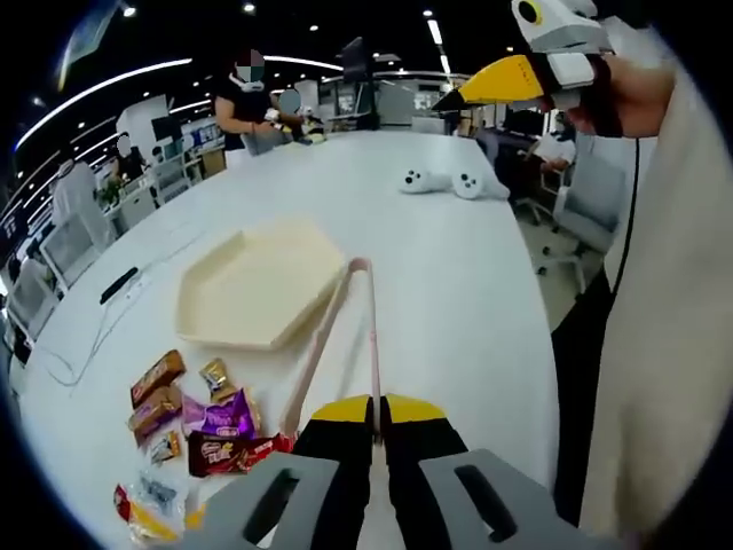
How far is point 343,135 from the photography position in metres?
1.386

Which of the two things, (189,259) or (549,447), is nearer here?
(549,447)

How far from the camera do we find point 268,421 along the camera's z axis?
15.3 centimetres

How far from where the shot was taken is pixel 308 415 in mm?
159

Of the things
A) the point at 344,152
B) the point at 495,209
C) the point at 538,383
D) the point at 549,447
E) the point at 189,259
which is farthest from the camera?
the point at 344,152

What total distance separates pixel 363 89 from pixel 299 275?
70.97 inches

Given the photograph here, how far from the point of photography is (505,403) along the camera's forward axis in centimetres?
15.4

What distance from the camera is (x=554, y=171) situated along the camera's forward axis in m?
1.531

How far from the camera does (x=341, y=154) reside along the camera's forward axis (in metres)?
0.852

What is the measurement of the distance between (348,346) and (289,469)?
15.8 centimetres

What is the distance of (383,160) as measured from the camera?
715mm

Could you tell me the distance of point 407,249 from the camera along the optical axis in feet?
1.041

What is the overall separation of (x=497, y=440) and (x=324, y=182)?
595mm

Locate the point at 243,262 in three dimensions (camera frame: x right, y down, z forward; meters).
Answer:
(-0.178, -0.026, 0.302)

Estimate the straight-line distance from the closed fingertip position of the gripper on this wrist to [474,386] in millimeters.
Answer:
102

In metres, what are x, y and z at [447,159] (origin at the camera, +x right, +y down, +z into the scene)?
(0.261, -0.427, 0.747)

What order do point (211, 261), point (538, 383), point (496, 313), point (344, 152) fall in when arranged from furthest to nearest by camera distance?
point (344, 152) > point (211, 261) > point (496, 313) > point (538, 383)

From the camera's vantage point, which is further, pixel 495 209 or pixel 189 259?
pixel 495 209

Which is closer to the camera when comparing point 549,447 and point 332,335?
point 549,447

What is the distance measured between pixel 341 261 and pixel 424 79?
552.7cm

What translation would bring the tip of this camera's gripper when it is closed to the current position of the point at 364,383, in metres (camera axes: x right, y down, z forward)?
(-0.004, 0.029, 0.055)

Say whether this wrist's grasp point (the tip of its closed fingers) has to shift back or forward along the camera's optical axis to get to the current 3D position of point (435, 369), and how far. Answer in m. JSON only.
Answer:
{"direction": "forward", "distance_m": 0.061}

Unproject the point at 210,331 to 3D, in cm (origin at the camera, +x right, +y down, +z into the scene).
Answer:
(-17.0, 5.2, 21.0)

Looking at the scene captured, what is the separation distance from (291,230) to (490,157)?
2.691 meters

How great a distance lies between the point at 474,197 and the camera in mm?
464

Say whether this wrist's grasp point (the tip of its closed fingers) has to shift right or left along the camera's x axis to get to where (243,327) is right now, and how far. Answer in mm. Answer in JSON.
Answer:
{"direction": "left", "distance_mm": 127}

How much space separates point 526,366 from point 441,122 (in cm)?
500.9
